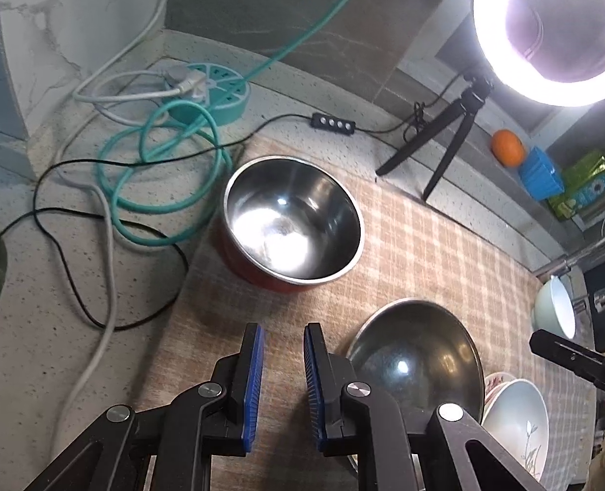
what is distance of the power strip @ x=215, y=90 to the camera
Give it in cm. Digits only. 34.2
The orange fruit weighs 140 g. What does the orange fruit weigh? The orange fruit weighs 140 g.
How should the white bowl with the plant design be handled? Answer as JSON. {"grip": "gentle, by the rim", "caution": "it may be breakable, so avoid knocking it"}
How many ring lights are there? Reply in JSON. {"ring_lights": 1}
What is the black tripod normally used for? It is used to hold something, such as a light or camera, steady.
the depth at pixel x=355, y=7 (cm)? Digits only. 30.8
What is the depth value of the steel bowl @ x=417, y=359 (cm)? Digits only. 21.6
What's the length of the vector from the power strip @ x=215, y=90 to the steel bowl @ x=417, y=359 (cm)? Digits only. 37.6
